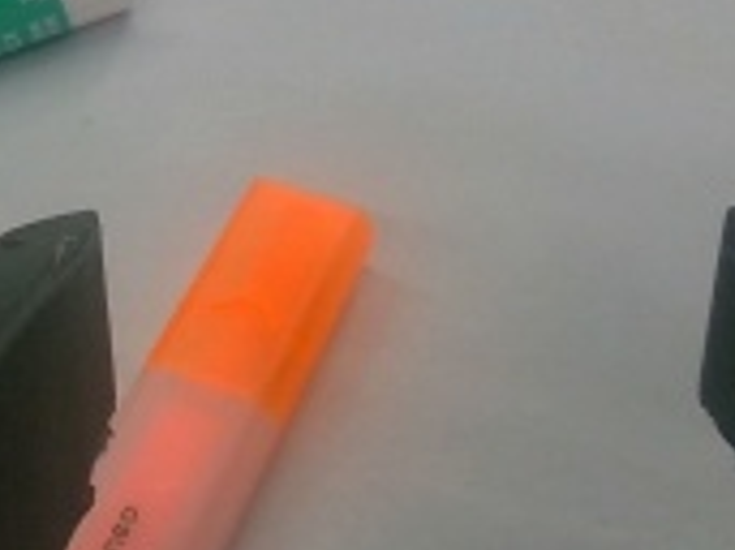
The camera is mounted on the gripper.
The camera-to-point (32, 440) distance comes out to 7.8 cm.
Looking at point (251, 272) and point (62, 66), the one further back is point (62, 66).
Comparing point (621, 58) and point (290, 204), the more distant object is point (621, 58).
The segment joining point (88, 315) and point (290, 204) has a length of 7.2 cm.
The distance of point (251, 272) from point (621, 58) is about 9.6 cm.
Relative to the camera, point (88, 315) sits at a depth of 9.2 cm.
